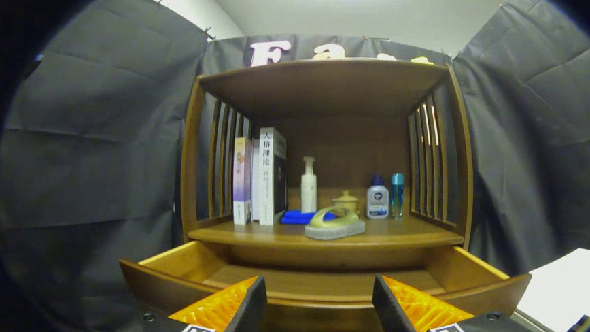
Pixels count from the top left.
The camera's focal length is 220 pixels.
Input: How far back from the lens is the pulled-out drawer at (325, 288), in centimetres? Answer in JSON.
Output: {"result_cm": 35.0}
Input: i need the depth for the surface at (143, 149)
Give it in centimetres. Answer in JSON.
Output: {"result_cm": 83.4}
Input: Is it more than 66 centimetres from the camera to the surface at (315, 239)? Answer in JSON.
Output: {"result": false}
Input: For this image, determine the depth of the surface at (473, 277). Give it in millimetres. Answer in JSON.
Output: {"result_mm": 207}
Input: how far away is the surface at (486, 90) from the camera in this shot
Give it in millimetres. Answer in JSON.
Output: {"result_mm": 922}
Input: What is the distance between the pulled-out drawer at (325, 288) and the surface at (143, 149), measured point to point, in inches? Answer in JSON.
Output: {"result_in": 37.5}
